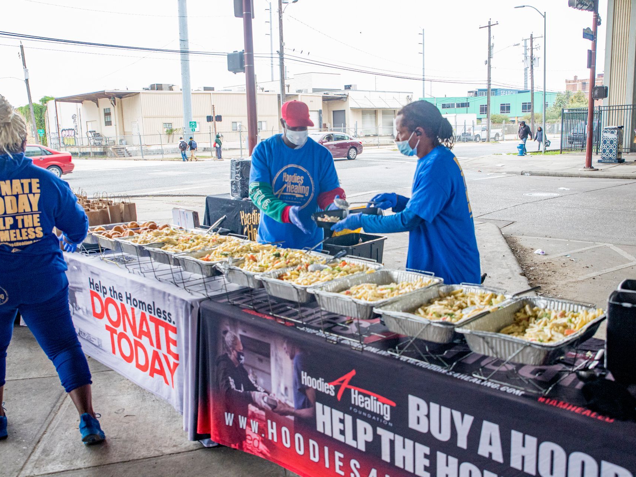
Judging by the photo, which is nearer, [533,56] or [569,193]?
[569,193]

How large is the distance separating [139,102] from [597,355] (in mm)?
47560

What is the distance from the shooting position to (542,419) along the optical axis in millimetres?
1783

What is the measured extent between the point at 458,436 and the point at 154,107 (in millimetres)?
47798

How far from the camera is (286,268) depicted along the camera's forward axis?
2.98 metres

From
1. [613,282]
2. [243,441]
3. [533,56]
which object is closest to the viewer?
[243,441]

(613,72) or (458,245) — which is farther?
(613,72)

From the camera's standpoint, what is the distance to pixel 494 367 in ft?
6.89

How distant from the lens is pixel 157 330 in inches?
138

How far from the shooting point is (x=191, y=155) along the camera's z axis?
3354 cm

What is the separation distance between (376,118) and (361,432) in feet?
197

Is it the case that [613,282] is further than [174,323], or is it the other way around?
[613,282]

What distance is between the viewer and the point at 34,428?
12.2 ft

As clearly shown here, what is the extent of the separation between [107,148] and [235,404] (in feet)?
149

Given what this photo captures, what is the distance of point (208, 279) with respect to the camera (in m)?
3.60

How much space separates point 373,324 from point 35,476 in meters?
2.25

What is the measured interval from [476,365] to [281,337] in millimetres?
952

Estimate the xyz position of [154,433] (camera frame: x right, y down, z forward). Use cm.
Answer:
(-110, 132, 363)

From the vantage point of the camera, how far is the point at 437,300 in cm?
246

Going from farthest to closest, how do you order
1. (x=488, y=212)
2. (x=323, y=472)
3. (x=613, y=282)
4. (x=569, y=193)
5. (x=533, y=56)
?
(x=533, y=56)
(x=569, y=193)
(x=488, y=212)
(x=613, y=282)
(x=323, y=472)

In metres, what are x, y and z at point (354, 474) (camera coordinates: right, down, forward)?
(0.17, 1.08, 2.46)

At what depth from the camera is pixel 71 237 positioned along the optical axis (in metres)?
3.45

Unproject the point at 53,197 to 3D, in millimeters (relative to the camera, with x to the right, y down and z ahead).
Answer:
(-1580, -244, 3220)
